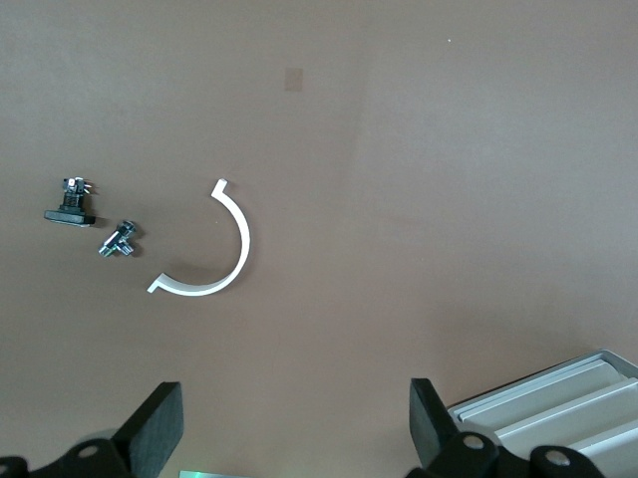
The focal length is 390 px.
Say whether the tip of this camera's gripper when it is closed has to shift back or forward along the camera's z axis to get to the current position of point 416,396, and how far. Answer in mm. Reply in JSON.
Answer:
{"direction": "back", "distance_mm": 26}

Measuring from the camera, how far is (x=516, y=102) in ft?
1.759

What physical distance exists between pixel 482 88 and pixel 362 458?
0.615 meters

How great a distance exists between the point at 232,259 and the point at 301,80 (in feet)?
0.884

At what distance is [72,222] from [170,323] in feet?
0.647

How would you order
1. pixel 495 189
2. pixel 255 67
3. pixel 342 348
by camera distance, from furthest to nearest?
1. pixel 342 348
2. pixel 495 189
3. pixel 255 67

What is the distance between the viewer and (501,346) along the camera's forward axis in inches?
24.31

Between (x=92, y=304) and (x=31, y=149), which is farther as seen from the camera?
(x=92, y=304)

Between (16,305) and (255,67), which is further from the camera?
(16,305)

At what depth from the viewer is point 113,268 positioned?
0.564m

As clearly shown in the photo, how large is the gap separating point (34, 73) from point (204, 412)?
1.790 feet

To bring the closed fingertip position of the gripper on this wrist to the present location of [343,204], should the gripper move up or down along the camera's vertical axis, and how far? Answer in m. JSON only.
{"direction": "up", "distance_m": 0.118}

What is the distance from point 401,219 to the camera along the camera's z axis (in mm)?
566

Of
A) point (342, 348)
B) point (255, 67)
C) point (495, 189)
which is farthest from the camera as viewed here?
point (342, 348)

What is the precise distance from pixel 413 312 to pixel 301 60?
399mm

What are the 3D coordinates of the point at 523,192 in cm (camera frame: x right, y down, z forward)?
(29.6, -7.5, 56.5)

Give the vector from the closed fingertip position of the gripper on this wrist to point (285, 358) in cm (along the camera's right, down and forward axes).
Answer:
(-4.7, 11.8, 44.3)

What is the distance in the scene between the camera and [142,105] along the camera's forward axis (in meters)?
0.517

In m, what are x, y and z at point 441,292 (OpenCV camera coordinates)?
(0.183, 0.075, 0.594)

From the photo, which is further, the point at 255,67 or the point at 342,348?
the point at 342,348

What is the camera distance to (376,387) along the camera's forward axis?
625 mm

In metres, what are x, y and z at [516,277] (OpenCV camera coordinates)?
(0.300, 0.052, 0.593)

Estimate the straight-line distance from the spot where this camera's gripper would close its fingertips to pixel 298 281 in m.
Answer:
0.417

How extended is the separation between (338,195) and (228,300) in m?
0.227

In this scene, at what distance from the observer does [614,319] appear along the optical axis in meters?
0.615

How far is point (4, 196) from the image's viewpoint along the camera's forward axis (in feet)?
1.754

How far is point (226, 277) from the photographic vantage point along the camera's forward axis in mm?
572
